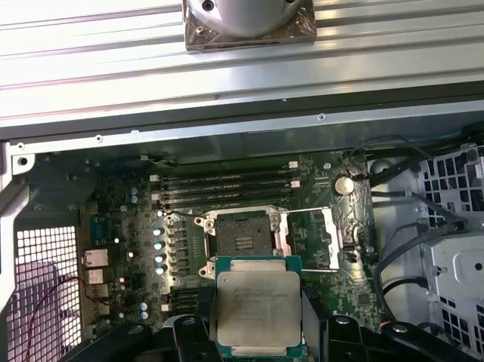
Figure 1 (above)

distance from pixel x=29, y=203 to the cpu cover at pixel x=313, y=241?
0.258 m
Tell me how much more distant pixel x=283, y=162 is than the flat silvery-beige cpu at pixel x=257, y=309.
0.172 m
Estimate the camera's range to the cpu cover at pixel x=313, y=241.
0.324 m
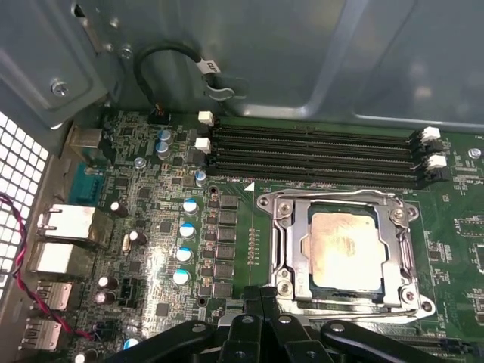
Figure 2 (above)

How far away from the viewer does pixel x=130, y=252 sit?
0.175 m
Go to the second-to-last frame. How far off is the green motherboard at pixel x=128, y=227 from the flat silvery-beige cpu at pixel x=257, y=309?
0.217 m
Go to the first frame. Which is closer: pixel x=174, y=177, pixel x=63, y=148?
Pixel x=63, y=148
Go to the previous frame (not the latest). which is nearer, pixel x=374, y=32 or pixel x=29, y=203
Pixel x=29, y=203
